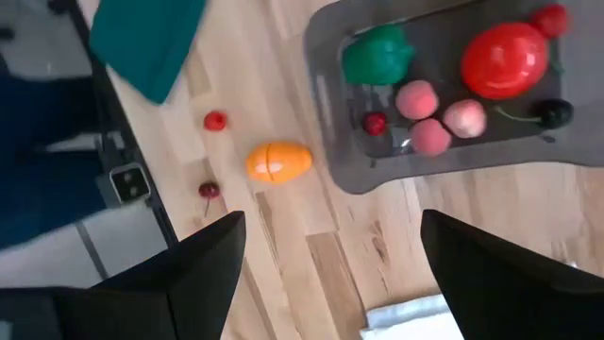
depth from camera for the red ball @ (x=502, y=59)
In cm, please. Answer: It's 21.7 cm away.
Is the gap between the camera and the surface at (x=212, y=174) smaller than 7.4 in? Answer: no
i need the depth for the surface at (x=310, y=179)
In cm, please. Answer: It's about 33.4 cm away.
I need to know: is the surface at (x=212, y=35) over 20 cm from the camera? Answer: yes
